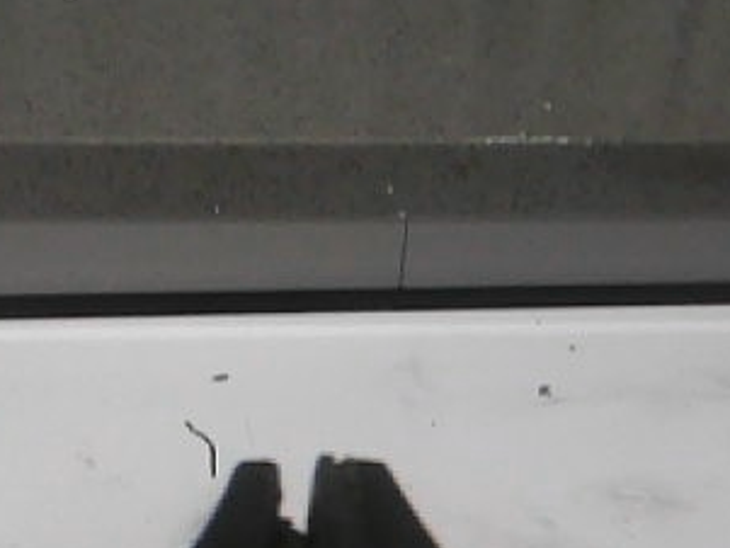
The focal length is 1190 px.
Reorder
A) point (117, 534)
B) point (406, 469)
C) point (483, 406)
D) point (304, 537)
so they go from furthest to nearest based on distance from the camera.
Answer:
1. point (483, 406)
2. point (406, 469)
3. point (117, 534)
4. point (304, 537)

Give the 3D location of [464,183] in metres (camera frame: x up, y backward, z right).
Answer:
(0.041, -0.533, 0.044)

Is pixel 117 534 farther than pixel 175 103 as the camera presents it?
No

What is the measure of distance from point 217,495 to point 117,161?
149 mm

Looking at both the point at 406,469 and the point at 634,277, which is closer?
the point at 406,469

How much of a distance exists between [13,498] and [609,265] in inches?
11.60

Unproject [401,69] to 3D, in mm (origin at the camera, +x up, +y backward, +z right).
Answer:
(99, -574, 17)

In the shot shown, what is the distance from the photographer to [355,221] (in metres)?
0.54

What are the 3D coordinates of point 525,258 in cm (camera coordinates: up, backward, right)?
(0.7, -56.8, 7.6)

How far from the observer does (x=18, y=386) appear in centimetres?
51.3

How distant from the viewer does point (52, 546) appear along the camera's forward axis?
0.44m

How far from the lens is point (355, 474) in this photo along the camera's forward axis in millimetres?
116

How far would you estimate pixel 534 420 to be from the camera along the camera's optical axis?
1.699ft

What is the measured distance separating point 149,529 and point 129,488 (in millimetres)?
24

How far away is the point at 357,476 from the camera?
11.6 cm

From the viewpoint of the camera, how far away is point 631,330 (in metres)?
0.57

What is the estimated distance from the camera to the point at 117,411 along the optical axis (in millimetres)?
505

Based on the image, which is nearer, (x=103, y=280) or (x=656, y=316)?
(x=103, y=280)

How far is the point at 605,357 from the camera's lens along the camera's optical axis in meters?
0.56

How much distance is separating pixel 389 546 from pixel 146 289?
0.46 metres

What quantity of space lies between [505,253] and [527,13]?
148 mm

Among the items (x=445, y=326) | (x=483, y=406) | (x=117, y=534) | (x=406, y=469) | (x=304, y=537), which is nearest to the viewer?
(x=304, y=537)

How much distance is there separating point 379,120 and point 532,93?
0.08m
